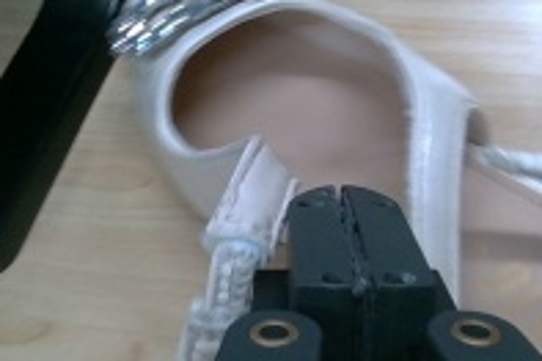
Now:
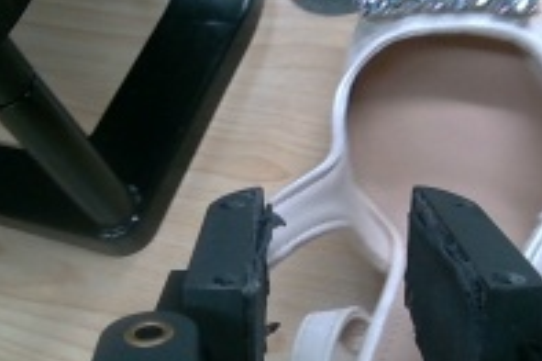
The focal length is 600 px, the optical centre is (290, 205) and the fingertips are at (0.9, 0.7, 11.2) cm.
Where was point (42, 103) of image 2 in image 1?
out of view
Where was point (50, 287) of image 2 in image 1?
out of view
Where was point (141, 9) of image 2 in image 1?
[12, 28]
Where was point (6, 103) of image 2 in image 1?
out of view
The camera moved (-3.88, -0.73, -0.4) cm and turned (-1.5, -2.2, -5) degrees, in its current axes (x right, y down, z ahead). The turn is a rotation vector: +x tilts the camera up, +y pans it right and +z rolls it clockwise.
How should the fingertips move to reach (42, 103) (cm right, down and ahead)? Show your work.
Same point in image 1: out of view, so can't triangulate
Estimated depth ≈ 16.1 cm
Right of the camera = (x - centre x) × depth / focal length = (42 - 290) × 16.1 / 600 = -6.7 cm
Down from the camera = (y - centre y) × depth / focal length = (103 - 205) × 16.1 / 600 = -2.7 cm
Offset = (right, down, depth) - fingertips = (-6.7, -2.7, 16.1) - (0.9, 0.7, 11.2) = (-7.6, -3.4, 4.9) cm
Between the fingers? no
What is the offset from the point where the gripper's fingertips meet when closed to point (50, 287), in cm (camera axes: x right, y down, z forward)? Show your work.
Same point in image 1: out of view, so can't triangulate
Estimated depth ≈ 21.3 cm
Right of the camera = (x - centre x) × depth / focal length = (50 - 290) × 21.3 / 600 = -8.5 cm
Down from the camera = (y - centre y) × depth / focal length = (287 - 205) × 21.3 / 600 = 2.9 cm
Offset = (right, down, depth) - fingertips = (-8.5, 2.9, 21.3) - (0.9, 0.7, 11.2) = (-9.4, 2.2, 10.1) cm
Between the fingers? no
